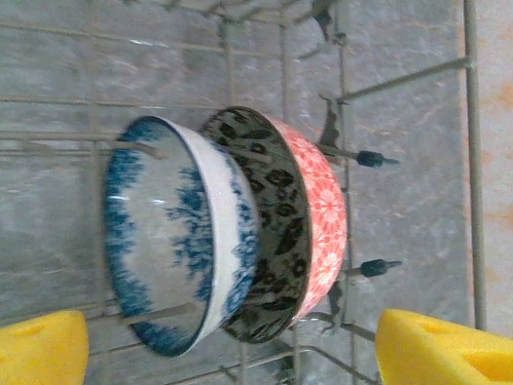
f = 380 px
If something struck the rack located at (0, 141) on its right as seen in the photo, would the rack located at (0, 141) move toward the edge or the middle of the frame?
The edge
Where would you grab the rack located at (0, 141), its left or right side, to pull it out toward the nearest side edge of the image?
Left
